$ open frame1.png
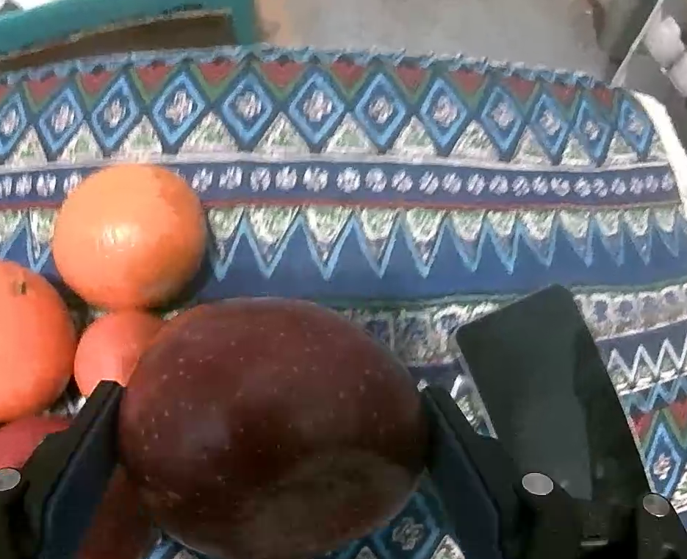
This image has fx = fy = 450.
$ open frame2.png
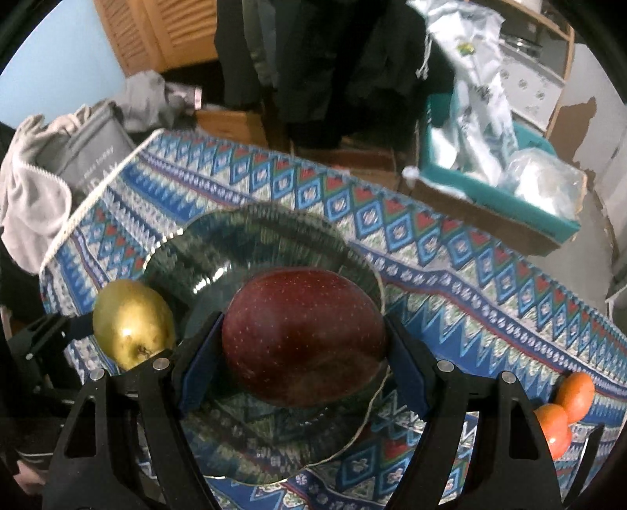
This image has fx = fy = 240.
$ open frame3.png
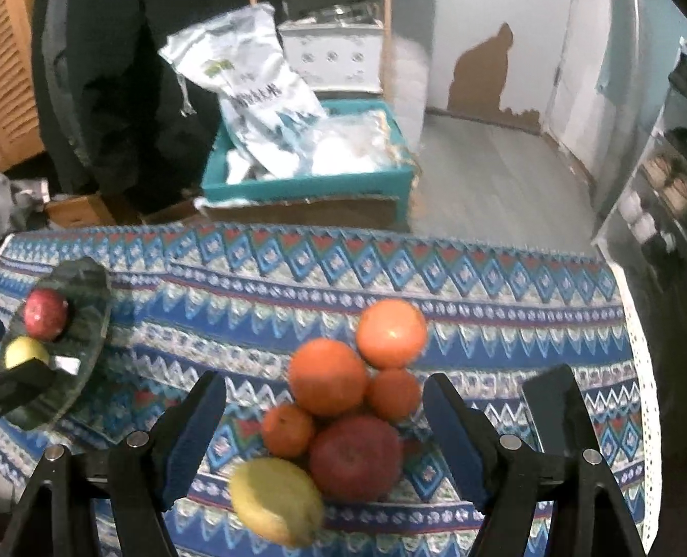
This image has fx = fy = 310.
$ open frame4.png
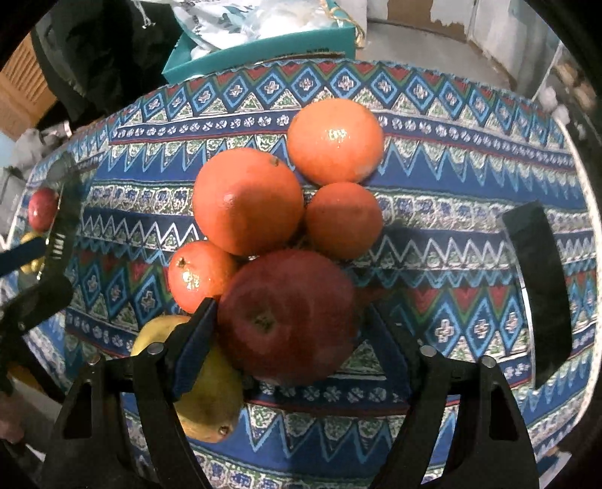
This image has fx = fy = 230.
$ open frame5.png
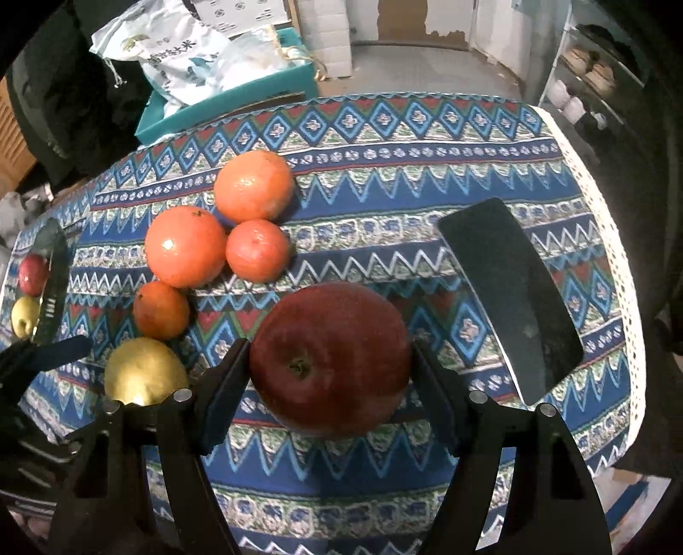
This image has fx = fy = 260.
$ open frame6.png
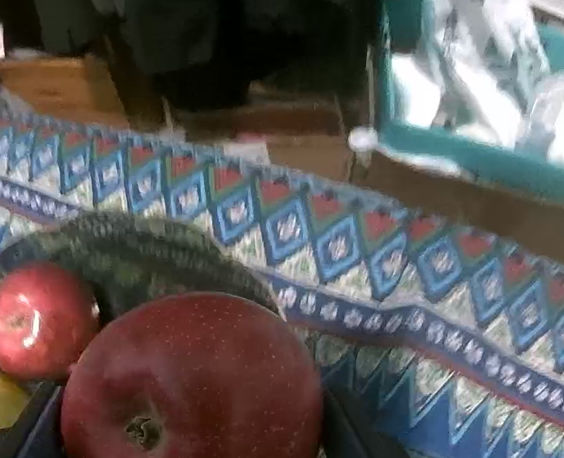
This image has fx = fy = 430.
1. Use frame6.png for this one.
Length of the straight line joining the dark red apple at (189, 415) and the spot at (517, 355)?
8.7 inches
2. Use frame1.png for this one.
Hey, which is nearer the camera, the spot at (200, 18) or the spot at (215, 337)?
The spot at (215, 337)
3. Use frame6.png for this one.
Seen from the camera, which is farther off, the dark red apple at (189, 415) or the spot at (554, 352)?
The spot at (554, 352)
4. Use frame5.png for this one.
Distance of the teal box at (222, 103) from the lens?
14.0 inches
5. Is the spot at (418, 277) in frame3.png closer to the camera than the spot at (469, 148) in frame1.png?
No
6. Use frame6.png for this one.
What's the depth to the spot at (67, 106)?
31.0 inches
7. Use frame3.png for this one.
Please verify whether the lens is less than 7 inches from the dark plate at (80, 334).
No
